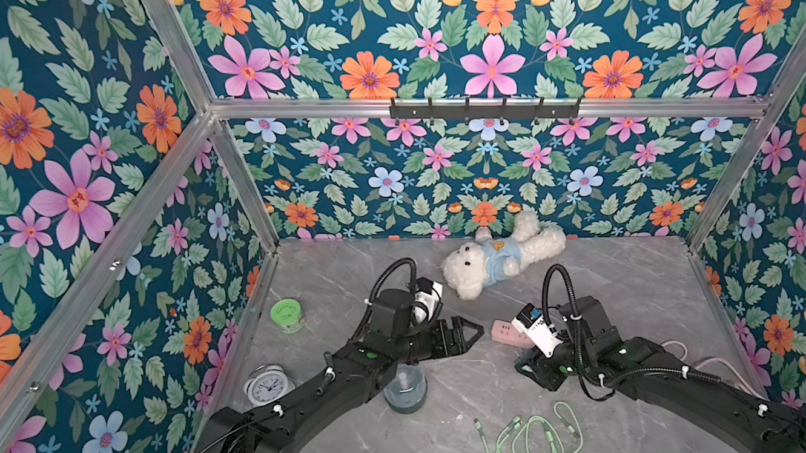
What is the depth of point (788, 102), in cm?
92.0
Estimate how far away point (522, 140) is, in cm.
103.2
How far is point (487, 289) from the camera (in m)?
1.097
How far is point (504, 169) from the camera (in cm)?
109.4
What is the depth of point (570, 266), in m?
1.170
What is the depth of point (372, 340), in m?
0.688
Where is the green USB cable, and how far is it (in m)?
(532, 445), 0.877 m
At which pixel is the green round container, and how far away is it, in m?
(286, 313), 1.020 m
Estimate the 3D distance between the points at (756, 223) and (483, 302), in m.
0.656
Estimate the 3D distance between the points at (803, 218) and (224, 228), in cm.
126.3
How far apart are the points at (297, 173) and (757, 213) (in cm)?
109.5
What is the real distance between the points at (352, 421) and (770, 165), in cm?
105.8
